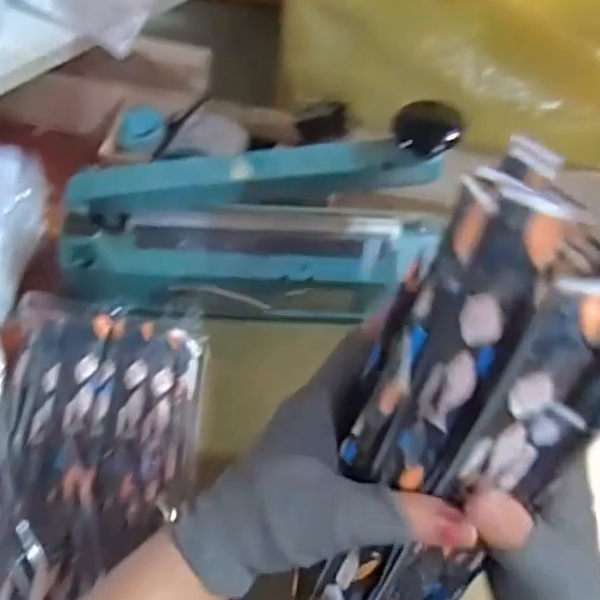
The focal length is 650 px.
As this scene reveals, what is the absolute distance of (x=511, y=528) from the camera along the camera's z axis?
27.0cm

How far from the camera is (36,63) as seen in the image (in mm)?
534

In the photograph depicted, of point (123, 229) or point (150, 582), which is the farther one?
point (123, 229)

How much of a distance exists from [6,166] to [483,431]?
0.45 meters

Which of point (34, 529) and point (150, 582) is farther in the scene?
point (34, 529)

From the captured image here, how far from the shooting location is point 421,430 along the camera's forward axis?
0.27m

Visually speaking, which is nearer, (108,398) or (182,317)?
(108,398)

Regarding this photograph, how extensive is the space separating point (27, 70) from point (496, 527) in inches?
19.72

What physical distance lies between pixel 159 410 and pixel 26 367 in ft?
0.36

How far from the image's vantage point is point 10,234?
0.51 m

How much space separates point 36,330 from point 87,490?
0.457ft

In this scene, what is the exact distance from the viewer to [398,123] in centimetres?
42.9

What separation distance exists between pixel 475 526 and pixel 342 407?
0.08 m

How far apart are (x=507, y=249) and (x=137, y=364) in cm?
32.7

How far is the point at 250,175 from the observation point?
0.44 meters

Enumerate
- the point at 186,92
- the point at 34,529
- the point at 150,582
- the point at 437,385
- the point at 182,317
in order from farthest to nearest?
1. the point at 186,92
2. the point at 182,317
3. the point at 34,529
4. the point at 150,582
5. the point at 437,385

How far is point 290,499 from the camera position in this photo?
29.1cm

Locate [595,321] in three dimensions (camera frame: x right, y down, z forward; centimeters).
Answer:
(10.3, 0.8, 23.3)

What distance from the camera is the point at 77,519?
423mm

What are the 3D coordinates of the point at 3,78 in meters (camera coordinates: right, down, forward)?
(-0.247, -0.184, 0.527)

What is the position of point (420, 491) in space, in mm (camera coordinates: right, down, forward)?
(51, 82, 279)

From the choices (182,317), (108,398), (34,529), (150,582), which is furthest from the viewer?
(182,317)

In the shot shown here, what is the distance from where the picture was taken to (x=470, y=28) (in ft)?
1.60
